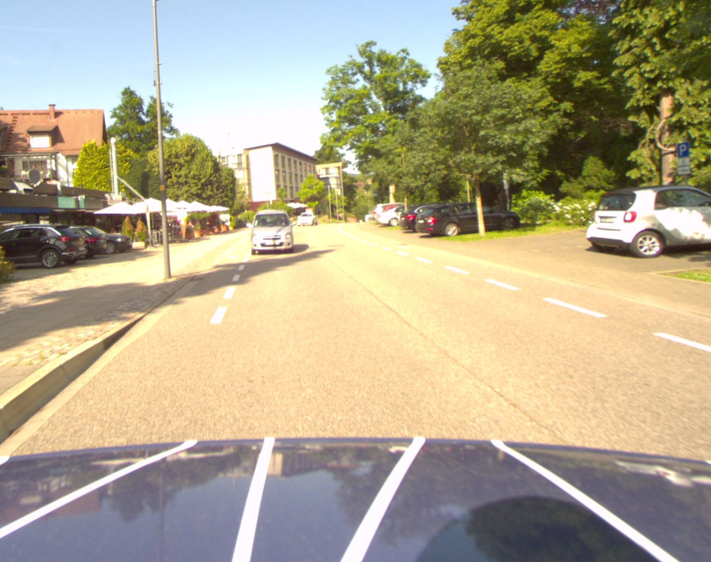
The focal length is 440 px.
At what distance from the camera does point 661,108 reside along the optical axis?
25.9 meters

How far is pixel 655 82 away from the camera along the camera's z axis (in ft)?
87.3

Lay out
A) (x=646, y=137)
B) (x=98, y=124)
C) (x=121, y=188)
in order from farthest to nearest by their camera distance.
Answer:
(x=98, y=124)
(x=121, y=188)
(x=646, y=137)

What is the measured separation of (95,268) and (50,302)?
22.8ft

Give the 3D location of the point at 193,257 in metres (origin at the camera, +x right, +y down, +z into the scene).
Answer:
(-6.61, -0.89, 16.94)

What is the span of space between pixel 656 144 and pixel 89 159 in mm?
43361

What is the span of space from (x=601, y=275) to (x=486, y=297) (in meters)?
3.16

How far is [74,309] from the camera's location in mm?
7705

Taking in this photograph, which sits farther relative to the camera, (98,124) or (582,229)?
(98,124)

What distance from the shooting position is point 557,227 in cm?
2052

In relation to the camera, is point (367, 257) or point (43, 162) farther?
point (43, 162)

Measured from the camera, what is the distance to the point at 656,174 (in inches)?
1056

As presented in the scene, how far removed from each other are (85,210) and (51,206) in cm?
479

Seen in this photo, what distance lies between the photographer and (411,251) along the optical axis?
662 inches

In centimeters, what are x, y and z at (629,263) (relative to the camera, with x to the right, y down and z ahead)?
(592, -51, 1142)

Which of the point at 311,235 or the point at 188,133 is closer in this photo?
the point at 311,235

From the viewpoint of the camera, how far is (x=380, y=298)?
28.0 feet

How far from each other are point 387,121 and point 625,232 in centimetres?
3360

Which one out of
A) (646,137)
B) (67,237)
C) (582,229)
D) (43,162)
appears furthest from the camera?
(43,162)

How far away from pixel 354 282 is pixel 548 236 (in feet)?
34.2

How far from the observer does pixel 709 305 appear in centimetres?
765

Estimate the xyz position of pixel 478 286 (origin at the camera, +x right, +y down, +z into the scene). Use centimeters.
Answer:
(233, 4, 977)

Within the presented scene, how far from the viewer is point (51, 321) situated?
6.66 meters
